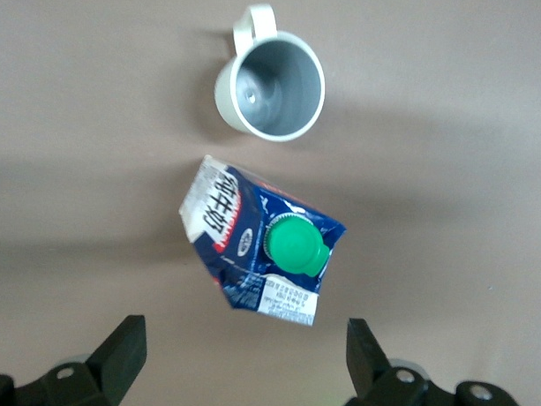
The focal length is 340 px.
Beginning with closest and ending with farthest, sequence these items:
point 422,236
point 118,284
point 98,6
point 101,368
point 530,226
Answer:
point 101,368
point 98,6
point 118,284
point 422,236
point 530,226

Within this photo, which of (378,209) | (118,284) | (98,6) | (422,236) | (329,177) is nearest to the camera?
(98,6)

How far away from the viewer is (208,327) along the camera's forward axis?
0.41m

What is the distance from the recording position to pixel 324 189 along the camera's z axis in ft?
1.36

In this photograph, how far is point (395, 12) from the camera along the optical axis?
0.39m

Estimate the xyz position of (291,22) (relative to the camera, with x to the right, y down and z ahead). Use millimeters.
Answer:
(22, -189, 359)

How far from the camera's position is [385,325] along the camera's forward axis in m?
0.50

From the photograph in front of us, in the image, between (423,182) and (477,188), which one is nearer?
(423,182)

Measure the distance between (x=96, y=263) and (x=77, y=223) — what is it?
46 millimetres

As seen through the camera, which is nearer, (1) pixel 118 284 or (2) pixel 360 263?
(1) pixel 118 284

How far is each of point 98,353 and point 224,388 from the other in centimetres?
37.2

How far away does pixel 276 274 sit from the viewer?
18.3cm

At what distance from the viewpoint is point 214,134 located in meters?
0.36

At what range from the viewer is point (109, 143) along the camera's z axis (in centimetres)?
33.2

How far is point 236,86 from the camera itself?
1.164 feet

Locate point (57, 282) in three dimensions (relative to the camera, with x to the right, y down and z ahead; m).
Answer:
(-0.218, 0.082, 0.345)

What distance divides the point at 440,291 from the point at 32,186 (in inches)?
21.36

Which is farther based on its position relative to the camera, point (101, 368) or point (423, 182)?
point (423, 182)

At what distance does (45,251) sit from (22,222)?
34 mm

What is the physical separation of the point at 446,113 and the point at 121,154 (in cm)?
39.7

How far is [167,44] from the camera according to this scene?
0.33 m

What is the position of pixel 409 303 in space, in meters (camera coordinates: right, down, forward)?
(0.205, 0.148, 0.500)

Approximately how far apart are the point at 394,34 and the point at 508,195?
307 millimetres
